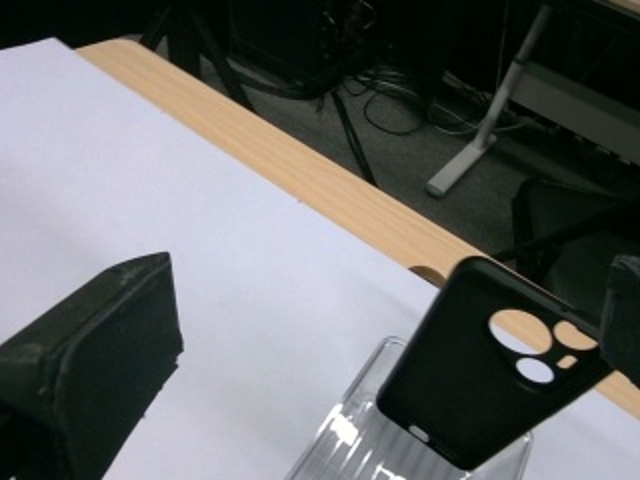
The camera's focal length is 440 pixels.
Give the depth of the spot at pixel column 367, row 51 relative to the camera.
189.6 cm or so.
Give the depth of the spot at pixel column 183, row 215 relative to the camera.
40.3 cm or so.
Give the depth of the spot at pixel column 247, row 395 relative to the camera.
30.4 cm or so.
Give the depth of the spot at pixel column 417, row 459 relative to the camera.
28.8 cm or so.
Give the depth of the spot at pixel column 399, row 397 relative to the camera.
27.9 cm or so.
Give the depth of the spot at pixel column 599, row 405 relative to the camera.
33.6 cm or so.
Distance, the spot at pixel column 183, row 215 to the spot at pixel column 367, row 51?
About 173.0 cm apart.
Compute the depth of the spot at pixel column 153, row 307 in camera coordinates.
Somewhere near 7.8 cm.
